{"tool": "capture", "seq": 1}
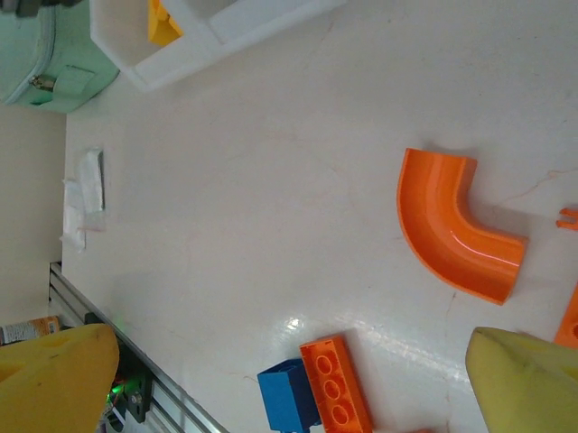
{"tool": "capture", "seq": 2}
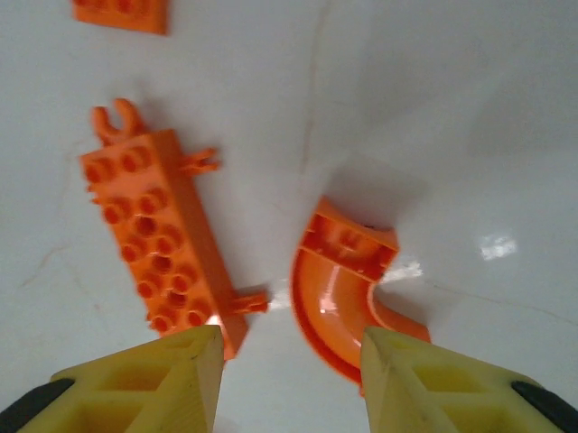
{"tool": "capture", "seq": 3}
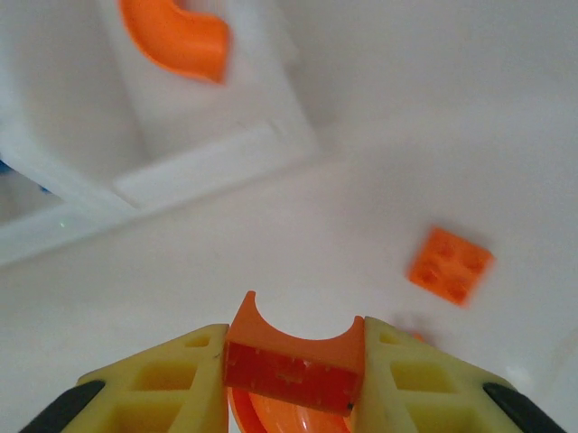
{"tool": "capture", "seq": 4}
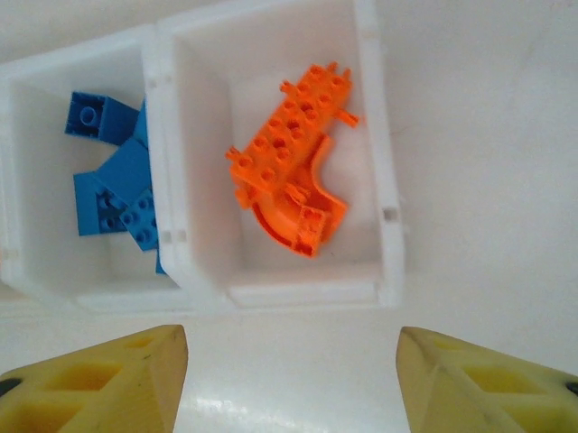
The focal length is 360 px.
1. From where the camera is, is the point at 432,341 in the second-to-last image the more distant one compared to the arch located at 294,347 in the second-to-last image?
yes
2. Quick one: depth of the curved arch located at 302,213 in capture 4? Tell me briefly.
About 227 millimetres.
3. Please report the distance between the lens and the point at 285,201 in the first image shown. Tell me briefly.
272 millimetres.
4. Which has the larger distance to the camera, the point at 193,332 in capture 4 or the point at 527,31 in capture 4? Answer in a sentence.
The point at 193,332 in capture 4 is further away.
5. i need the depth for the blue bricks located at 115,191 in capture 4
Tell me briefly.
Somewhere near 242 millimetres.
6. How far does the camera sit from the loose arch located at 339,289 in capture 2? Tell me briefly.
136 millimetres.
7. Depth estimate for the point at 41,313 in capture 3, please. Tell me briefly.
272 millimetres from the camera.
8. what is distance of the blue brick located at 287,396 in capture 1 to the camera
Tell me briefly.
234 millimetres.
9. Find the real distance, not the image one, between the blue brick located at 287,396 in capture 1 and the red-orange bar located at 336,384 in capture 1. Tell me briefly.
Roughly 33 millimetres.
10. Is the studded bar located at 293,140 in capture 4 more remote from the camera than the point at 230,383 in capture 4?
no
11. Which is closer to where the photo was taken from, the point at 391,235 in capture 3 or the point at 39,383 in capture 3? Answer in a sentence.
The nearer one is the point at 391,235 in capture 3.
